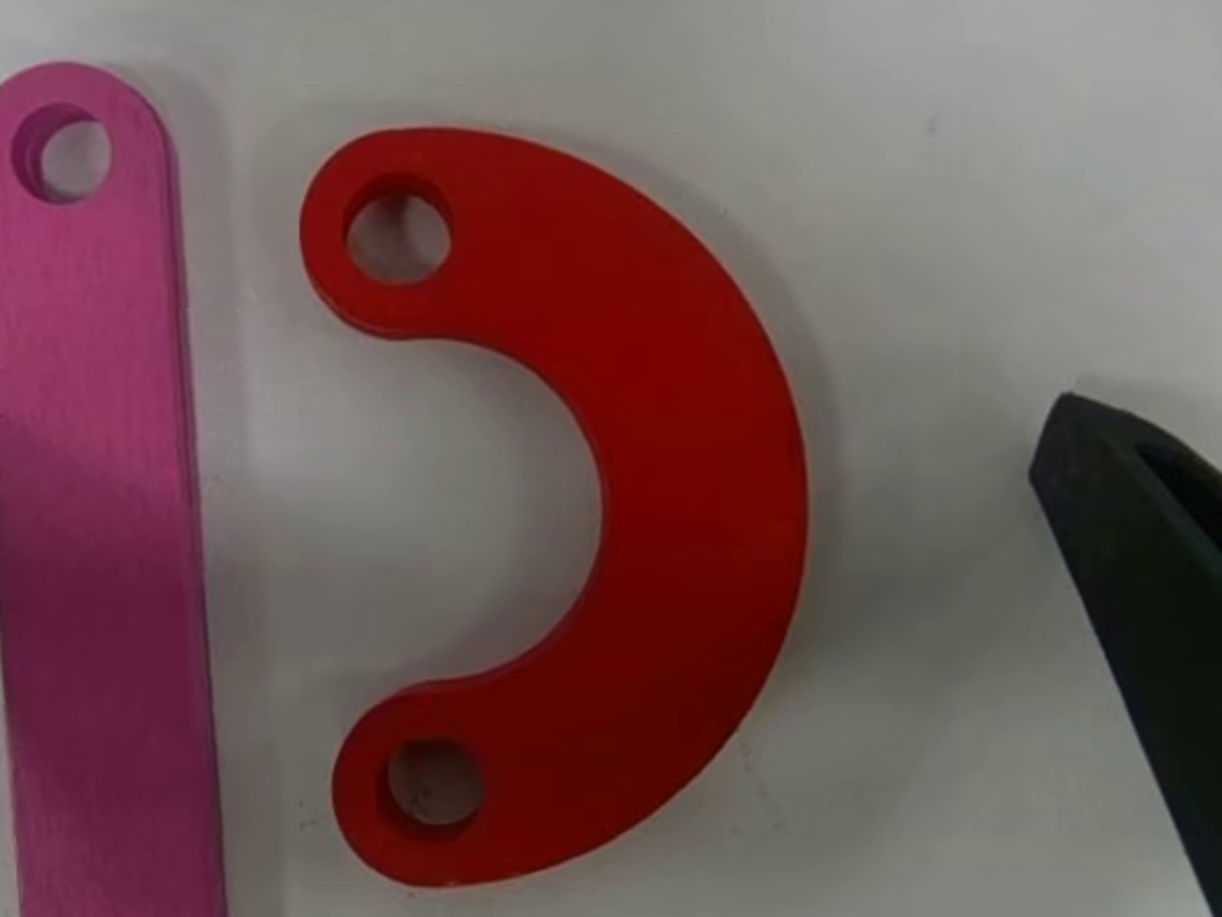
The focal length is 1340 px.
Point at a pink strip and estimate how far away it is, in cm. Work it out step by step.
Location: (104, 666)
Edges: (1, 656), (205, 641)
Apparent span = √((205 - 1)² + (656 - 641)²) = 205 px
Physical span ≈ 2.0 cm
Distance from the camera = focal length · physical span / apparent span = 1340 · 2.0 / 205 = 13.1 cm
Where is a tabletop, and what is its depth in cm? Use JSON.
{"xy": [1177, 87], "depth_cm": 12.9}
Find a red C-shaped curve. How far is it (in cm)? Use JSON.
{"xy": [630, 494], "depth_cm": 12.1}
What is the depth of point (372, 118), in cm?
13.0
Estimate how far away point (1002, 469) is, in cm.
12.9
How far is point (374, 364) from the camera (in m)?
0.130
